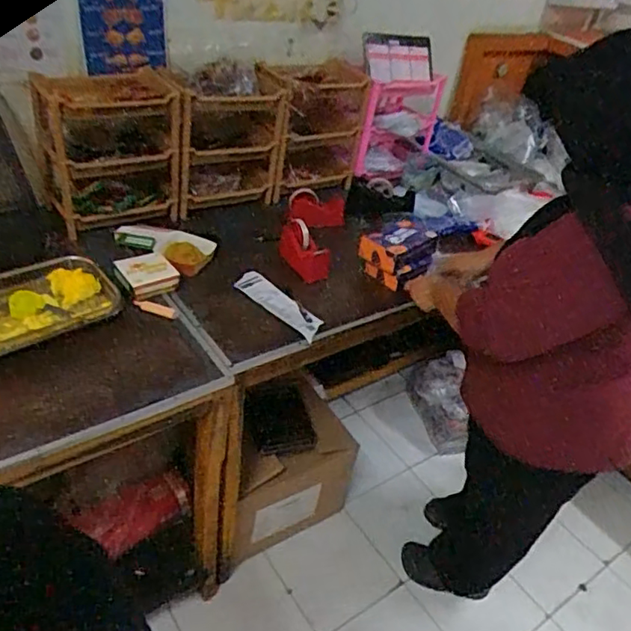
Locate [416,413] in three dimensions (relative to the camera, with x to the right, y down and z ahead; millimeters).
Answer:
(379, 368, 2214)

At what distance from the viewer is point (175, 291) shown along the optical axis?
1277 millimetres

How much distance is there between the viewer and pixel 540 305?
124.9 centimetres

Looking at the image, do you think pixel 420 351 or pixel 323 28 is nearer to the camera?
pixel 323 28

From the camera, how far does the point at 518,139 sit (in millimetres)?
2222

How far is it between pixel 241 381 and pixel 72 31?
0.751 meters

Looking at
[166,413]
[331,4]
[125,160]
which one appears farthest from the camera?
[331,4]

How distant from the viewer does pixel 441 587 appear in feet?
5.715

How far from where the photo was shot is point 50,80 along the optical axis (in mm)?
1250

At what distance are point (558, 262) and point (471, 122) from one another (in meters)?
1.163

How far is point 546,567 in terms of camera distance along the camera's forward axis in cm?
184.9

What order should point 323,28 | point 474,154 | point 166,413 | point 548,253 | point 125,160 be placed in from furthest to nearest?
point 474,154 → point 323,28 → point 125,160 → point 548,253 → point 166,413

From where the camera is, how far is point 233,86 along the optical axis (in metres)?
1.360

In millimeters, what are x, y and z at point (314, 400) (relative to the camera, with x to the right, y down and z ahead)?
(-3, 237, 1641)

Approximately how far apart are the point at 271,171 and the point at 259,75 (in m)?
0.277

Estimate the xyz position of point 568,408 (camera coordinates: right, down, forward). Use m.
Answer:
(0.570, 0.210, 1.323)

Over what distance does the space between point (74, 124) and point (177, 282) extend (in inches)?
17.19

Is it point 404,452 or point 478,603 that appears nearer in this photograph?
point 478,603

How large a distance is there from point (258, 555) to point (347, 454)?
400 millimetres

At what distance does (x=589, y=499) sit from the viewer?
2.017 metres

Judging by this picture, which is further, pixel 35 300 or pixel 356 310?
pixel 356 310

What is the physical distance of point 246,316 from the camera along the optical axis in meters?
1.333

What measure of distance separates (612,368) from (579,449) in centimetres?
25.7
